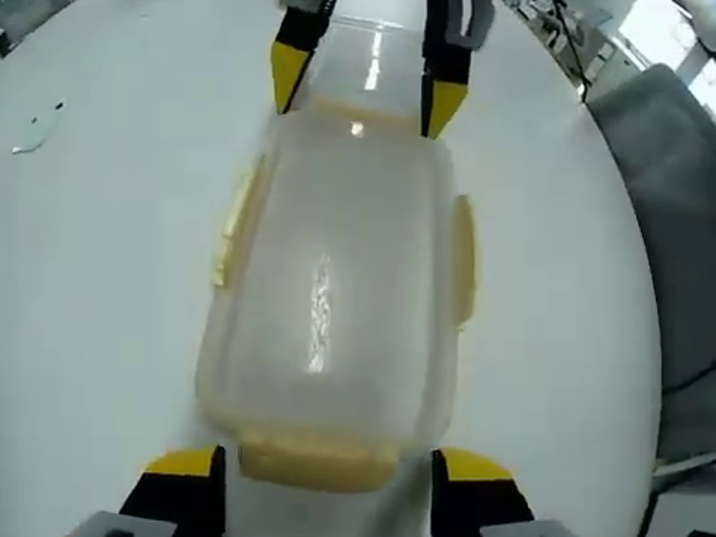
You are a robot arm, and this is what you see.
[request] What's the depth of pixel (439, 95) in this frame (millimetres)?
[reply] 156 millimetres.
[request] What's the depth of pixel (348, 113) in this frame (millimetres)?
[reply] 187 millimetres.
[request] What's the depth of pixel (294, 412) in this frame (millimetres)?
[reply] 116 millimetres.
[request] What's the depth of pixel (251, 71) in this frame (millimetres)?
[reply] 204 millimetres.
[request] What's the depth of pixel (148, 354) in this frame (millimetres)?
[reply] 119 millimetres.
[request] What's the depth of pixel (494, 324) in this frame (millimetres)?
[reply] 154 millimetres.
